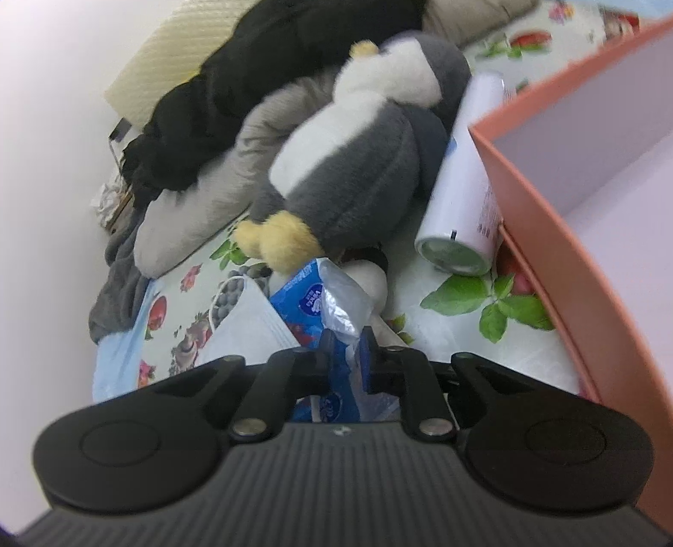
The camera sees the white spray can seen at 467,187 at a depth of two hundred four millimetres.
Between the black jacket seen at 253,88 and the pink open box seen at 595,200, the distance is four hundred fifty-one millimetres.
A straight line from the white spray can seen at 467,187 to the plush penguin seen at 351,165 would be eighty-four millimetres long.
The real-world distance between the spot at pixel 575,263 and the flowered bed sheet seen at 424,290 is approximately one hundred sixty-two millimetres.
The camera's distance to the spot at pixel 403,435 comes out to fifty-five millimetres.
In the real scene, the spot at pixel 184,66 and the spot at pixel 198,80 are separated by one thousand one hundred fifty-nine millimetres, point to point.
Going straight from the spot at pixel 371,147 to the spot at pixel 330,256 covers eighty-seven millimetres.
